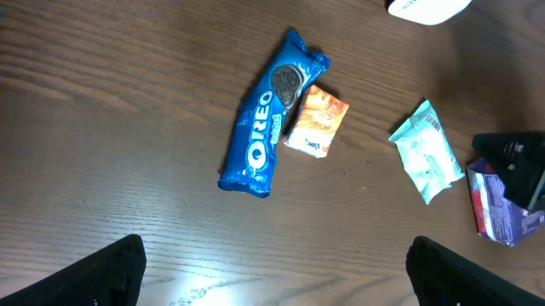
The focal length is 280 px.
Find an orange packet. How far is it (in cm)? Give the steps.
Position in the image: (322, 110)
Edges: (302, 150), (330, 94)
Span in the image = √((330 - 302)² + (150 - 94)²) = 63 px
Real span ≈ 7.1 cm
Depth = focal length × real span / span in the image = 280 × 7.1 / 63 = 31.6 cm
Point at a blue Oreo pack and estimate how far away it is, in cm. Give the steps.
Position in the image: (298, 66)
Edges: (236, 190), (304, 45)
Span in the image = √((304 - 236)² + (190 - 45)²) = 160 px
Real span ≈ 18.6 cm
Depth = focal length × real span / span in the image = 280 × 18.6 / 160 = 32.5 cm
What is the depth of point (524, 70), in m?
0.45
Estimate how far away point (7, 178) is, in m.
0.27
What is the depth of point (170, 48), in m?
0.30
